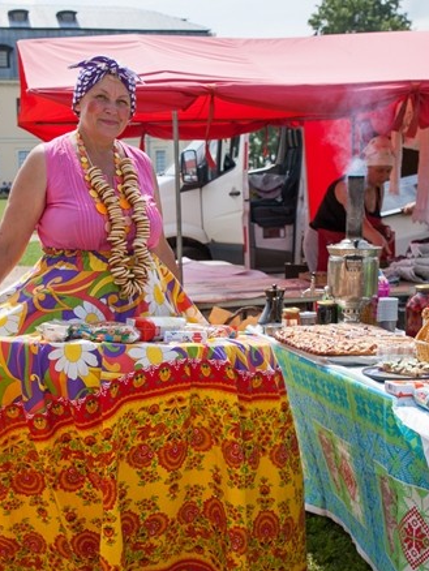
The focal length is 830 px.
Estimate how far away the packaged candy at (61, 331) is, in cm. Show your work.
Opposite edges: (37, 329), (74, 329)
Actual span ≈ 12.3 cm
Apparent span = 74 − 37 = 37 px
Distance = focal length × actual span / apparent span = 830 × 12.3 / 37 = 275.9 cm
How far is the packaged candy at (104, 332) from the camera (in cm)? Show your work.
Opposite edges: (68, 329), (139, 334)
Actual span ≈ 23.3 cm
Apparent span = √((139 − 68)² + (334 − 329)²) = 71 px
Distance = focal length × actual span / apparent span = 830 × 23.3 / 71 = 272.4 cm
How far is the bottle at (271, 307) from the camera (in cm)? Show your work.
Opposite edges: (277, 284), (268, 325)
Actual span ≈ 21.9 cm
Apparent span = √((277 − 268)² + (325 − 284)²) = 42 px
Distance = focal length × actual span / apparent span = 830 × 21.9 / 42 = 432.8 cm
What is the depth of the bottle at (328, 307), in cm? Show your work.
Opposite edges: (325, 285), (329, 323)
Actual span ≈ 19.4 cm
Apparent span = √((329 − 325)² + (323 − 285)²) = 38 px
Distance = focal length × actual span / apparent span = 830 × 19.4 / 38 = 423.7 cm
